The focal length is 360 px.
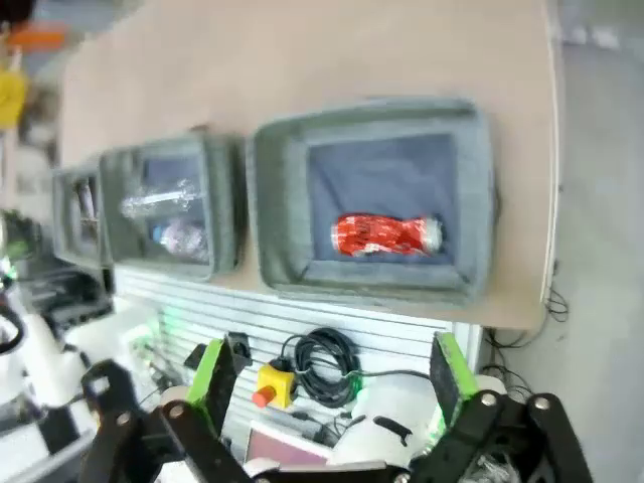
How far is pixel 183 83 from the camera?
1.964 feet

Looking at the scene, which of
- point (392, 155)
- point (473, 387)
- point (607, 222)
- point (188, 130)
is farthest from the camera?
point (607, 222)

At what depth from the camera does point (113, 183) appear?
24.47 inches

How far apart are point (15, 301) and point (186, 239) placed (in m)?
2.076

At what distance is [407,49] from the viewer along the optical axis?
0.412 m

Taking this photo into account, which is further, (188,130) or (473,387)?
(188,130)

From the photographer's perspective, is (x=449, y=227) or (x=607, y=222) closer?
(x=449, y=227)

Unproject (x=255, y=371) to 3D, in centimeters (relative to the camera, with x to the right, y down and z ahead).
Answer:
(-15.6, 28.7, 80.5)

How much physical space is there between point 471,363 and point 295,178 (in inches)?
16.49

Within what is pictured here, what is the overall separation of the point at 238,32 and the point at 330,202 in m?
0.336

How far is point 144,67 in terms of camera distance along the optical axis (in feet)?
2.128

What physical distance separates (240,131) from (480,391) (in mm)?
540

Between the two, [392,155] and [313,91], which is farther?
[313,91]

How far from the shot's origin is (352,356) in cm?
66.5

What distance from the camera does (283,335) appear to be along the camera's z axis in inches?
29.46

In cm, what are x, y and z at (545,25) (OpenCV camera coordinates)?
(27.0, -26.9, 32.3)

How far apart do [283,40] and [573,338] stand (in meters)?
1.295

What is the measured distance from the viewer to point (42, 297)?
80.35 inches

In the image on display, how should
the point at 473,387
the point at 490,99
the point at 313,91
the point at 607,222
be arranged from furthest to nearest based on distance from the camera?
the point at 607,222 > the point at 313,91 > the point at 490,99 > the point at 473,387

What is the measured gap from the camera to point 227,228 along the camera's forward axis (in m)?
0.529

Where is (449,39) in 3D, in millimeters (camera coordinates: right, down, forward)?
(158, -260, 385)

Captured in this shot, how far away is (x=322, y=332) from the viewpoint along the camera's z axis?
2.280 ft

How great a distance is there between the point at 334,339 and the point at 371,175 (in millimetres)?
349
